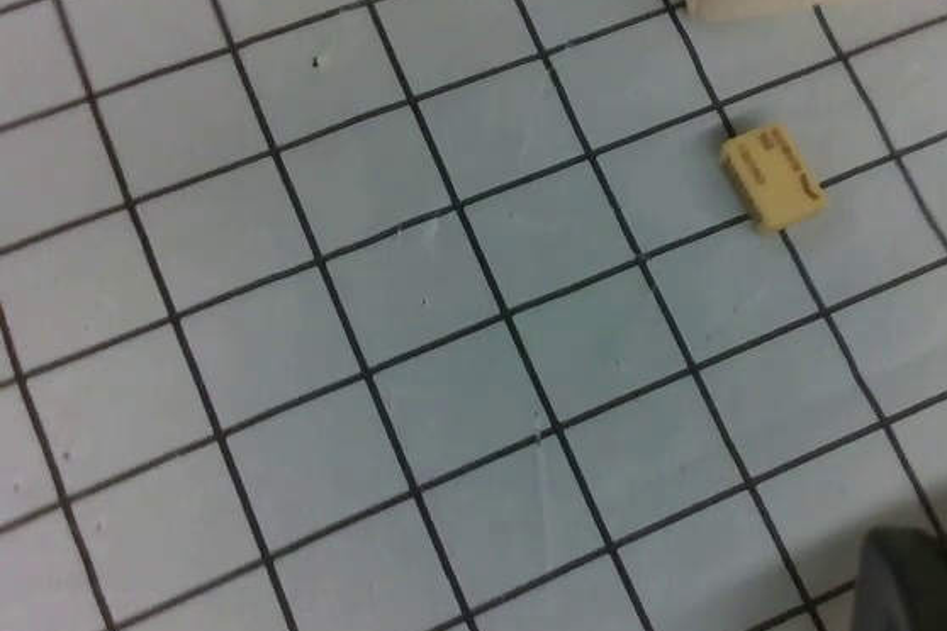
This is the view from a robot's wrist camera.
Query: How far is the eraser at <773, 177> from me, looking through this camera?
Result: I'd say 35.8 cm.
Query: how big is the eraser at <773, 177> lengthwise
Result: It's 3.7 cm long.
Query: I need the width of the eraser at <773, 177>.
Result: roughly 2.5 cm
